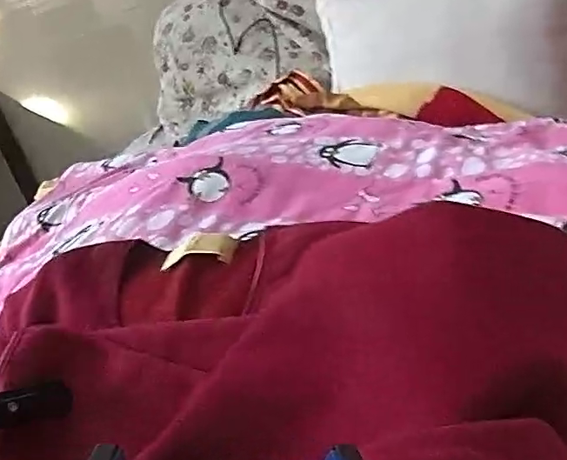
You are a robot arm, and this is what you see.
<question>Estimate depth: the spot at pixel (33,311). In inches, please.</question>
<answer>about 13.1 inches</answer>
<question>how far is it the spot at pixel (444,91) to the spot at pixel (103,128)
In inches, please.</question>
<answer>about 48.3 inches</answer>
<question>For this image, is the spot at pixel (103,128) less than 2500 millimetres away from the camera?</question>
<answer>yes</answer>
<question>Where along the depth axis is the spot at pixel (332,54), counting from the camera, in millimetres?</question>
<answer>about 808 millimetres</answer>
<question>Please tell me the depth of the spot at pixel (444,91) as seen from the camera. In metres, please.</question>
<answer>about 0.629 metres</answer>
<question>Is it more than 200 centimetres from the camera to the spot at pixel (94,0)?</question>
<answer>no</answer>
